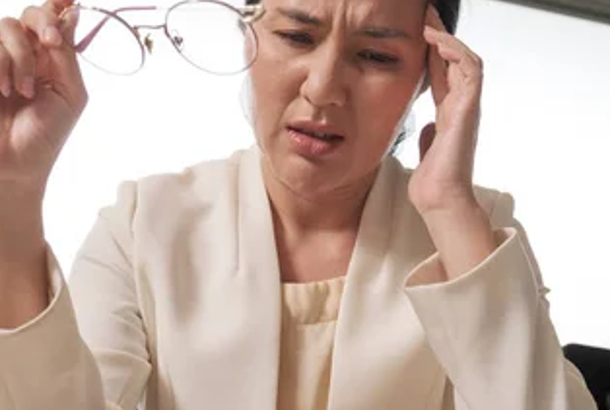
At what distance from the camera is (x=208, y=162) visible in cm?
134

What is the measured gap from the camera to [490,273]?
95 cm

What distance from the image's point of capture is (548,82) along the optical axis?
3486mm

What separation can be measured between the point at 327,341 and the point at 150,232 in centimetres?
24

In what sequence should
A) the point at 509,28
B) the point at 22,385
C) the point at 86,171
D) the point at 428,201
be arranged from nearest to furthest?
1. the point at 22,385
2. the point at 428,201
3. the point at 86,171
4. the point at 509,28

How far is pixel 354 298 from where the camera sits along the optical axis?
1156mm

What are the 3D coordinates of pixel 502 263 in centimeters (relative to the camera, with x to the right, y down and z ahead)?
(19, 6, 96)

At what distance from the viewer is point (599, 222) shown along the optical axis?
3.51 m

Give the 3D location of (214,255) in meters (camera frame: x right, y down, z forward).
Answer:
(-0.11, 0.06, 1.20)

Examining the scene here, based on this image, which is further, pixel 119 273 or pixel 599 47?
pixel 599 47

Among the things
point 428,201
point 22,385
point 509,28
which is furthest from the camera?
point 509,28

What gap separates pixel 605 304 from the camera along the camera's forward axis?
348 centimetres

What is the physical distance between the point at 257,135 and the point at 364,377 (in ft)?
1.11

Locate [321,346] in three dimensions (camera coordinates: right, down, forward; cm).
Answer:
(2, 17, 118)

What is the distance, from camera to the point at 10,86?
0.94 metres

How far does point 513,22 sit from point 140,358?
8.54 feet

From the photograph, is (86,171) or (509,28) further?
(509,28)

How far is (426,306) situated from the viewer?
0.95 m

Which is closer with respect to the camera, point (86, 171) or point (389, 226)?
point (389, 226)

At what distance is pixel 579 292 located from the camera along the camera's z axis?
135 inches

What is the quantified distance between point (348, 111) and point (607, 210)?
8.33ft

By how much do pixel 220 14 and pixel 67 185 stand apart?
163cm

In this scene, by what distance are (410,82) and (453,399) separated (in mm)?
386
